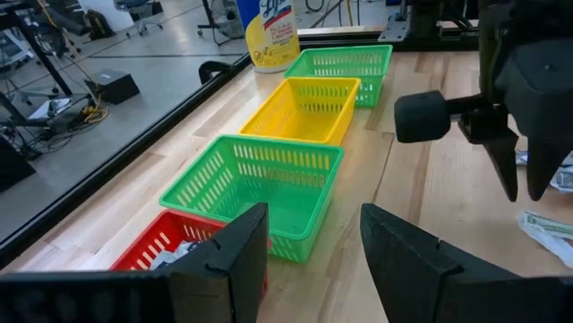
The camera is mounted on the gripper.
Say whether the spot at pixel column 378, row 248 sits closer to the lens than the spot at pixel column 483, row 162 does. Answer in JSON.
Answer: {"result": true}
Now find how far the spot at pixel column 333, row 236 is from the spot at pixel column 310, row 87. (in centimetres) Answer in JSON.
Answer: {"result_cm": 23}
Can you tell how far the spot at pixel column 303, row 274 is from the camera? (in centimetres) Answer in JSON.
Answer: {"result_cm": 25}
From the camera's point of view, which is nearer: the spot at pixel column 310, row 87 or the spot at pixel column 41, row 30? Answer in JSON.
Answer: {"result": "spot at pixel column 310, row 87"}
